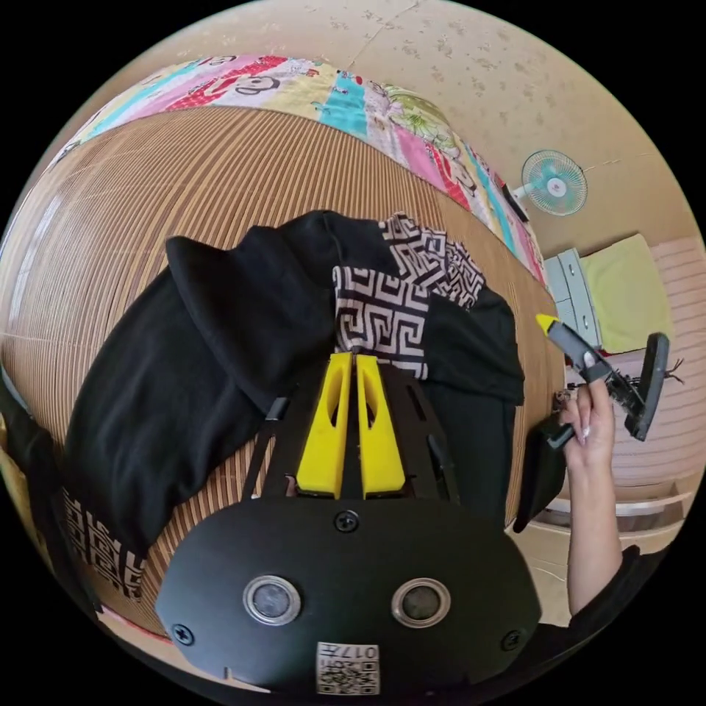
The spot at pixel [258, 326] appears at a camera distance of 6.6 in.
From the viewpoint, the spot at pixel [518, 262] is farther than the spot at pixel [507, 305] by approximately 9.2 in.
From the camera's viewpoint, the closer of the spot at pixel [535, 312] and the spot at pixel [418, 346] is the spot at pixel [418, 346].
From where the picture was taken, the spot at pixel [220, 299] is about 5.8 in away.
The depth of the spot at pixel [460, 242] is 15.6 in.
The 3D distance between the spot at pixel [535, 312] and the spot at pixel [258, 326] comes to 36.7 in.
